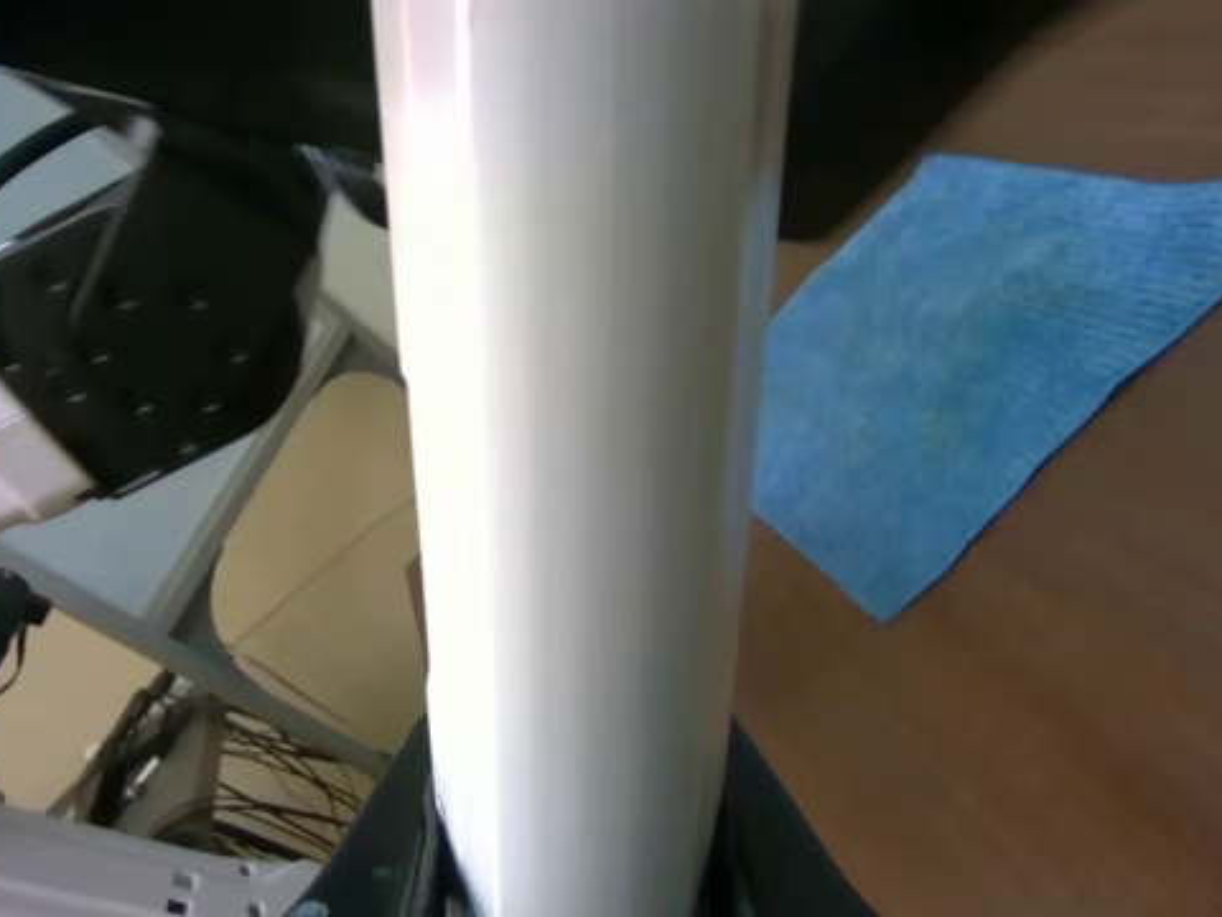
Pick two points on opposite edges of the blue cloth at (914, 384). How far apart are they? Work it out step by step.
Real size ≈ 30.4 cm
Edges: (773, 523), (1127, 178)
Size in pixels = √((1127 - 773)² + (523 - 178)²) = 494 px
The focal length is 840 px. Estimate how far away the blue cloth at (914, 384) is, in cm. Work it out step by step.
Distance = focal length · real size / size in pixels = 840 · 30.4 / 494 = 51.7 cm
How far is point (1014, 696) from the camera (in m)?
0.380
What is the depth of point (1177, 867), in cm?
30.3
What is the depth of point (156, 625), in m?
1.138
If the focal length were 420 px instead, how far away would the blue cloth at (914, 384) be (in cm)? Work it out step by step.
Distance = focal length · real size / size in pixels = 420 · 30.4 / 494 = 25.8 cm
